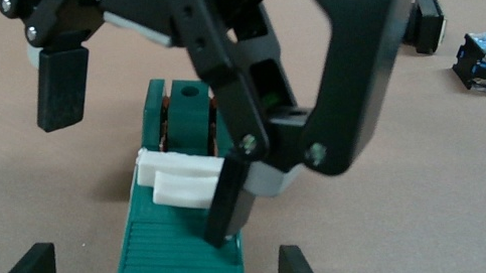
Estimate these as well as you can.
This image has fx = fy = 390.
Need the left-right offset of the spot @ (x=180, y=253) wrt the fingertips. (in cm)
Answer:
0.7 cm to the right
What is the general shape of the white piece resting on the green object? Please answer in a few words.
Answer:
Roughly rectangular and blocky
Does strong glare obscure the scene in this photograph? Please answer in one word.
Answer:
No
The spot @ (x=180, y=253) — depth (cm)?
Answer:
13.4 cm
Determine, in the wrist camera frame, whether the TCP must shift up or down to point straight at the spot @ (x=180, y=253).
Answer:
up
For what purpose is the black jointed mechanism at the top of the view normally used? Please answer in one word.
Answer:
Gripping
